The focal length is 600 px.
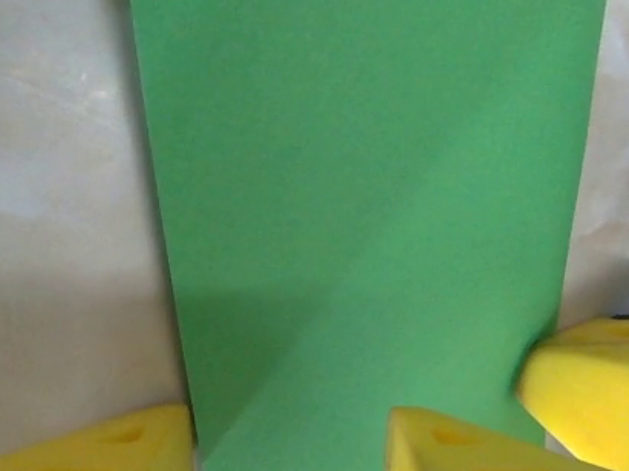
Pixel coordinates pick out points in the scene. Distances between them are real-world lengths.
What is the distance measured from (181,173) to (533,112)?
7.7cm

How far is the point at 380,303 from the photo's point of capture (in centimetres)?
11.1

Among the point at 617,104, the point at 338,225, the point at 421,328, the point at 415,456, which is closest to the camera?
the point at 415,456

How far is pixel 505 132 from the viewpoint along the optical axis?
0.389ft

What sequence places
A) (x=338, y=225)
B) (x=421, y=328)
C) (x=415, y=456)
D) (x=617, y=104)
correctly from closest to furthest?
1. (x=415, y=456)
2. (x=338, y=225)
3. (x=421, y=328)
4. (x=617, y=104)

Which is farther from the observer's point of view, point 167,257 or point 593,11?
point 593,11

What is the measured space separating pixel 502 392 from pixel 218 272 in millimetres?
91

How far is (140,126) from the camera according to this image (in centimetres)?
7.5

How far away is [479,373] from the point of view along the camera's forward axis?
0.140 metres

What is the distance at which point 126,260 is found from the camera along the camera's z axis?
79mm

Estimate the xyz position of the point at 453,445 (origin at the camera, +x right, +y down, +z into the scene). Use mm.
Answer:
(18, 27, 79)

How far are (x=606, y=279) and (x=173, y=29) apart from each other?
0.140m

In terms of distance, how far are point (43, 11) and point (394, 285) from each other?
73mm

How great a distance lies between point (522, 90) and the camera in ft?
0.386

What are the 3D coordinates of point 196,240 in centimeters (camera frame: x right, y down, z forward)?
(-1.6, 0.1, 8.4)

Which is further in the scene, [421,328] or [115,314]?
[421,328]

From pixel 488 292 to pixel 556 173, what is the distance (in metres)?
0.030

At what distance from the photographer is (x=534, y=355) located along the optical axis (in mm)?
149

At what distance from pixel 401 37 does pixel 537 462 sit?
0.209ft

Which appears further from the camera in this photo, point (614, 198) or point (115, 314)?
point (614, 198)

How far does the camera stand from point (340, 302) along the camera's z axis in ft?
0.342

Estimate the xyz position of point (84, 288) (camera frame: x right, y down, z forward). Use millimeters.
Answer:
(-30, 7, 77)

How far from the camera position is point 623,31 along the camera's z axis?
138 mm
